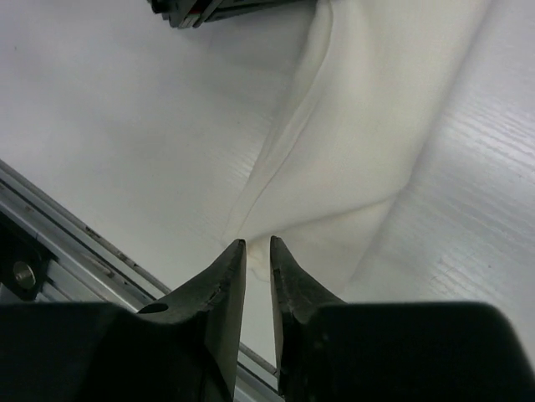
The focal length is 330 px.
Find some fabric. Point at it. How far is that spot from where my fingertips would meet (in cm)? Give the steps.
Where the fingertips would meet: pixel (257, 246), depth ≈ 14.9 cm
Fabric: pixel (378, 67), depth ≈ 18.0 cm
Forward = object depth − fingertip depth = 18.0 − 14.9 = 3.1 cm
Right of the fingertips ≈ 6.5 cm
Down from the fingertips ≈ -9.4 cm
Straight-line distance = √(forward² + right² + down²) = √(3.1² + 6.5² + (-9.4)²) = 11.8 cm
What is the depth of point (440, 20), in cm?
16.7
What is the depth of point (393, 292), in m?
0.208
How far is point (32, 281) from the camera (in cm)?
30.9
